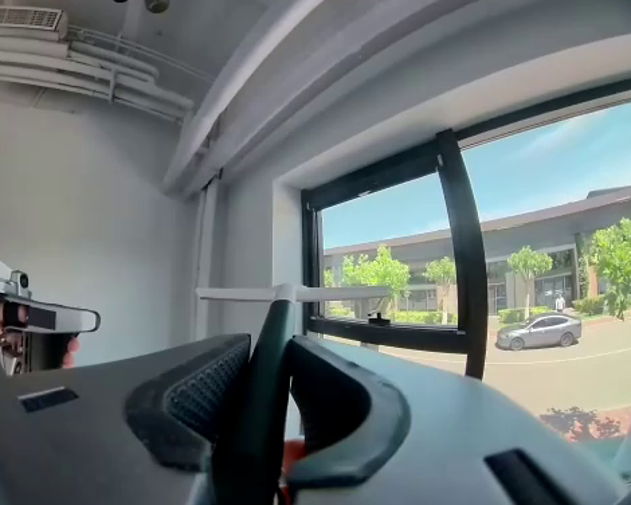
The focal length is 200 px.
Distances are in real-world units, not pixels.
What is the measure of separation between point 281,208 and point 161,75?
197.3 cm

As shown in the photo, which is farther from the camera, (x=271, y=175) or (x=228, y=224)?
(x=228, y=224)

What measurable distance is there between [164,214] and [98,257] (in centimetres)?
71.0

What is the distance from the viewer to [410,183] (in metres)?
1.072

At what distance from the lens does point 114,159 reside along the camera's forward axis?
1148 millimetres

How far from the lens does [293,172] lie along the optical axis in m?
1.158

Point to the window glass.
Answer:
[572,271]

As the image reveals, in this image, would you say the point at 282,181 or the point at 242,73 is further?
the point at 282,181

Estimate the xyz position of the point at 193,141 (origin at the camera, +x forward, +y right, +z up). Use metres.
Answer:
(0.980, -0.717, 0.678)

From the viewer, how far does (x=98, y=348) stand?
98.4 centimetres

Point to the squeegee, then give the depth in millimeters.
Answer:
(273, 325), 117 millimeters

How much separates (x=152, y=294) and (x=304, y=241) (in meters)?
1.400

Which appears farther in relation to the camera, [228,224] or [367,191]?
[228,224]

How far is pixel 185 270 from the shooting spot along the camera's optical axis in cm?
166.2

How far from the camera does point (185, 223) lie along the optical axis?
5.565 feet

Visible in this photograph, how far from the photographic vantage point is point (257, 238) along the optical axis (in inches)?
51.18

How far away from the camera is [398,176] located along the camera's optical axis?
0.992m

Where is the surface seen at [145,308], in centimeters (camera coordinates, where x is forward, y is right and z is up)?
(134.1, -142.1, -51.9)

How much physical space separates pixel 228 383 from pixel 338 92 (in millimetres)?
1153
